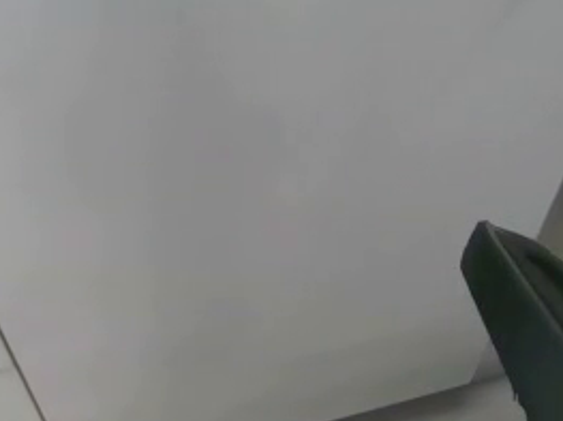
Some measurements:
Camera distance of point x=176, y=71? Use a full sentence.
The estimated depth of point x=176, y=71 from the camera is 13.0 inches.

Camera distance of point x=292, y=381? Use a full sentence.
The estimated depth of point x=292, y=381 from the camera is 22.8 inches.

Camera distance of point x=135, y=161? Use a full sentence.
The estimated depth of point x=135, y=161 from the camera is 14.1 inches.

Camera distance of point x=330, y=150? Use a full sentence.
The estimated depth of point x=330, y=150 from the camera is 15.9 inches.

